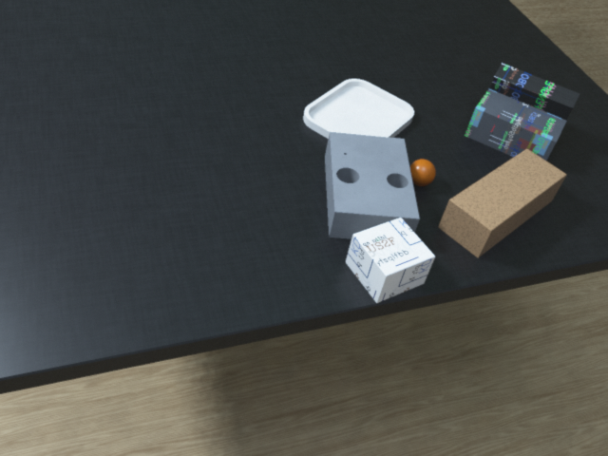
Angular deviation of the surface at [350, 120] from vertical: 90°
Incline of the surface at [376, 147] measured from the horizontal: 0°
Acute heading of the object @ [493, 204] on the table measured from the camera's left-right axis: 43°
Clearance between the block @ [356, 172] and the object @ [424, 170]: 1 cm
